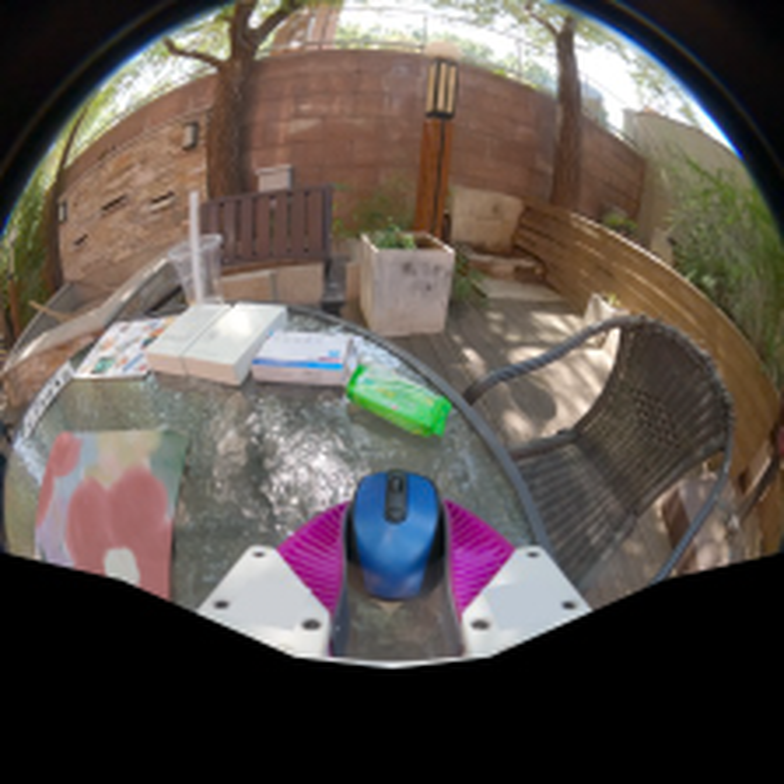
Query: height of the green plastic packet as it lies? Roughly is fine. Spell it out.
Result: Two centimetres.
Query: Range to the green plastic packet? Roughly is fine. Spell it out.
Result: Twenty-six centimetres.
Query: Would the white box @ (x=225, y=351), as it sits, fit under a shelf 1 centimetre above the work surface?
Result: No.
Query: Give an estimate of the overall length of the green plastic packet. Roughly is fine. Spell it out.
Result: Nine centimetres.
